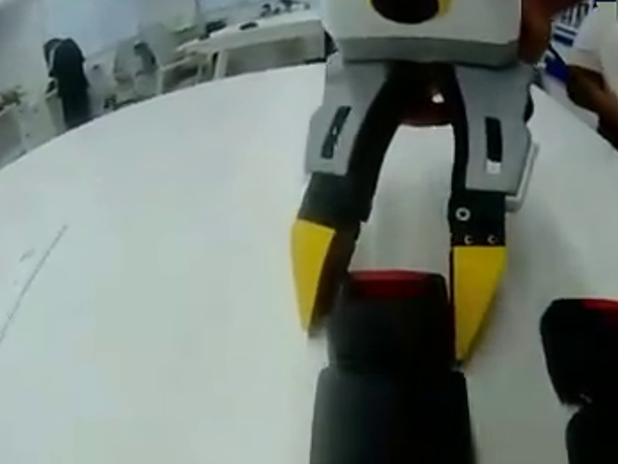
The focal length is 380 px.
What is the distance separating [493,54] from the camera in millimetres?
136

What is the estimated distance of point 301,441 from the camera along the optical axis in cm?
12.9

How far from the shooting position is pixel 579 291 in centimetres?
16.8

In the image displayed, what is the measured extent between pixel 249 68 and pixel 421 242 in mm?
2372

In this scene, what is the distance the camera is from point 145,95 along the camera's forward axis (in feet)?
9.986

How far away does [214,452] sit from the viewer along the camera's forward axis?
13.0cm

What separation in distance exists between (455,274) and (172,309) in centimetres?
14.9

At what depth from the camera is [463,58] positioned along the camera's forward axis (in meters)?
0.145

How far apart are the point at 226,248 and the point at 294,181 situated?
8.4 cm

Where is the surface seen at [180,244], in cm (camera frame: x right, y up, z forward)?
(-8.8, -0.5, 25.0)

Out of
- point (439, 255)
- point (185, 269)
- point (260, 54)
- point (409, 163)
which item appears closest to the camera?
point (439, 255)

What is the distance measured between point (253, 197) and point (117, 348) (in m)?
0.144

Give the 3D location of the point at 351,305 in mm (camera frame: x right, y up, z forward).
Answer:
(17, -29, 145)

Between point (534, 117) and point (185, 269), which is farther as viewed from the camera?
point (534, 117)

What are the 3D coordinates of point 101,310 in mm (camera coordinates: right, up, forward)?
(-133, -40, 212)

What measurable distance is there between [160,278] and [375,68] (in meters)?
0.168

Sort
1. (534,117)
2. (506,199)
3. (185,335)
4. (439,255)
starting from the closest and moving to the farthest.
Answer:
1. (506,199)
2. (185,335)
3. (439,255)
4. (534,117)

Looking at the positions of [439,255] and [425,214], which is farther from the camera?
[425,214]

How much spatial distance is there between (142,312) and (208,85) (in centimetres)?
59.8

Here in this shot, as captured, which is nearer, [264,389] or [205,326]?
[264,389]

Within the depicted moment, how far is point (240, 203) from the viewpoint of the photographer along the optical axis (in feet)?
0.916

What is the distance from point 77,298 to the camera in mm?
228

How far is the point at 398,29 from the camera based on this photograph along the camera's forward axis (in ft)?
0.461
